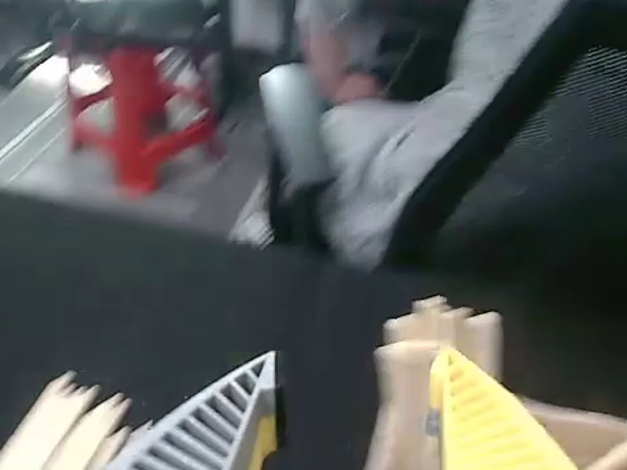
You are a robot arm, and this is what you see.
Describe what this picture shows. A slightly blurry view over a dark surface shows a gripper's jaws near some pale sticks, with someone in a black chair and a red stool beyond.
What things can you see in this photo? There are two gripper jaws, pale wooden-looking sticks, a dark surface, a red stool, a black mesh chair and part of a person in grey.
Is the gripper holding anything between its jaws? Nothing clearly, the jaws are apart.
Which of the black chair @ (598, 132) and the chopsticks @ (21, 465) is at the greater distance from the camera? the black chair
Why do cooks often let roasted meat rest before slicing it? Resting helps the meat keep more of its juices when it is cut.
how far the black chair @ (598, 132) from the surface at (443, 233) 6.0in
